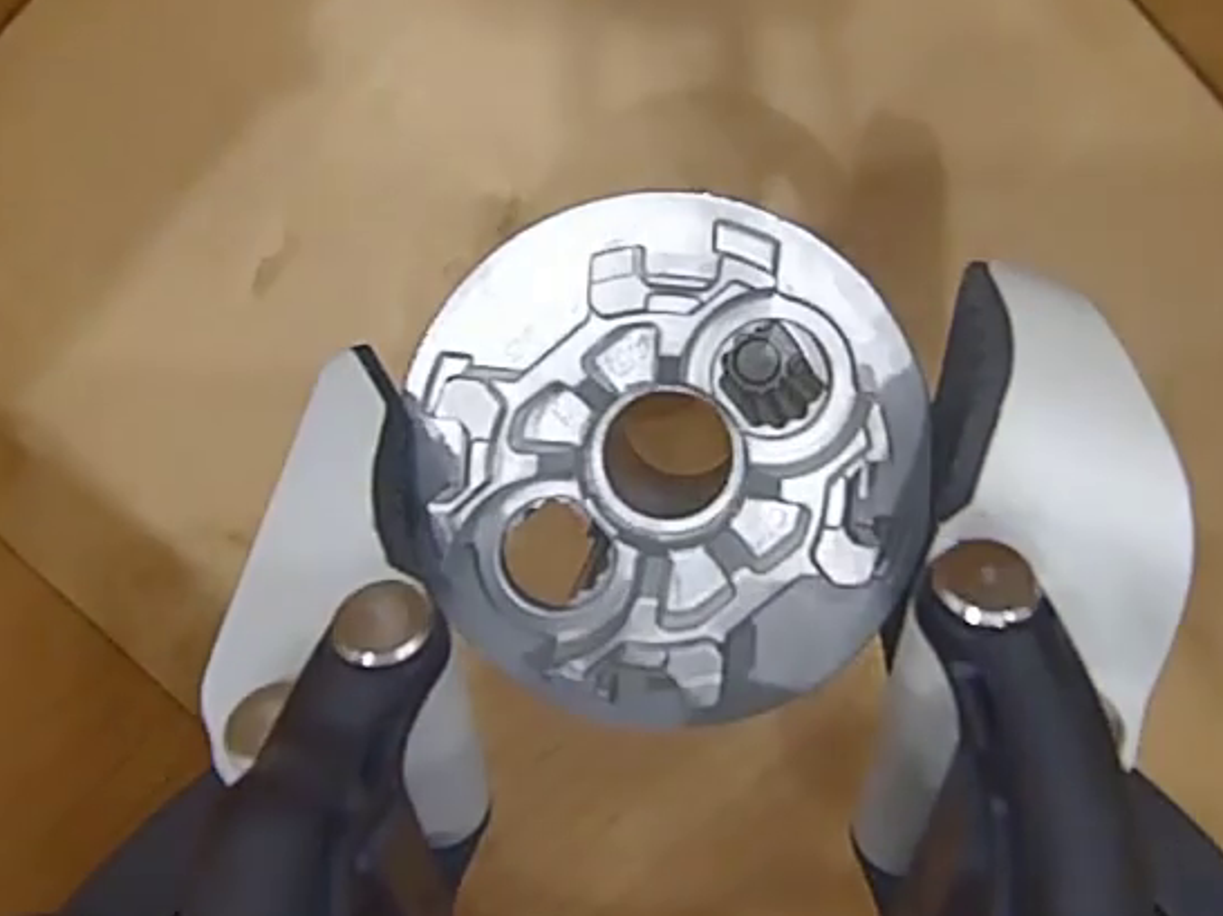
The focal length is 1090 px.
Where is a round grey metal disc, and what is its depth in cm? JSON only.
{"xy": [713, 601], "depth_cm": 11.6}
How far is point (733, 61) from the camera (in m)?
0.182
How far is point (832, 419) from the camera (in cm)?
11.6
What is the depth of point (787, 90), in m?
0.183
